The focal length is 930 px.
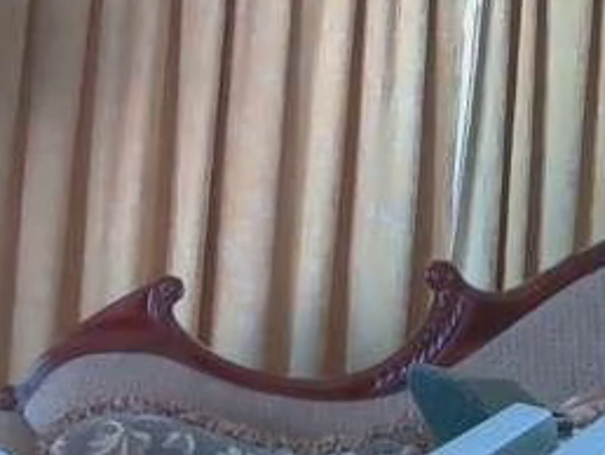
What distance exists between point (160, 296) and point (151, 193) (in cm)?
58.9

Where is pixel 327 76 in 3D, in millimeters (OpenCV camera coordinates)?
(60, -398, 2446)

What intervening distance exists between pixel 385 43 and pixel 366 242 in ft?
1.72

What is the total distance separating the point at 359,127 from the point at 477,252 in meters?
0.44

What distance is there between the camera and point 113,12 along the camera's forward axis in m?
2.40

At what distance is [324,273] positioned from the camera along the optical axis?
2.47m

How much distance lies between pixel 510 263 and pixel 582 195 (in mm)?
269

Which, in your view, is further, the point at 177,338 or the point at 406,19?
the point at 406,19

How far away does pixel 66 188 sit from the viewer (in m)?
2.42

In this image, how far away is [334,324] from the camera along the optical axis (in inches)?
97.99

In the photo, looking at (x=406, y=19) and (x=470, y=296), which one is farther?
(x=406, y=19)

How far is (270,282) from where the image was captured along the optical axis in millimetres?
2454

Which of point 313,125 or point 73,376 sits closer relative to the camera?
point 73,376

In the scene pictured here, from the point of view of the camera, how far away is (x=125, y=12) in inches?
94.80

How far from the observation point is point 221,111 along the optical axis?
96.03 inches

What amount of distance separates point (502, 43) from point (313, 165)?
58.7 cm

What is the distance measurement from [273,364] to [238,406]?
622mm

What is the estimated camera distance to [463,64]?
2.48 metres

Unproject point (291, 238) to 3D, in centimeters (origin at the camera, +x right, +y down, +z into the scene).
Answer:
(-3.3, 2.6, 246.4)

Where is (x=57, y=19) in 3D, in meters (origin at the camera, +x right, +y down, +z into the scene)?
(-0.655, -0.558, 2.390)

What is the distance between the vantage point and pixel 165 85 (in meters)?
2.42
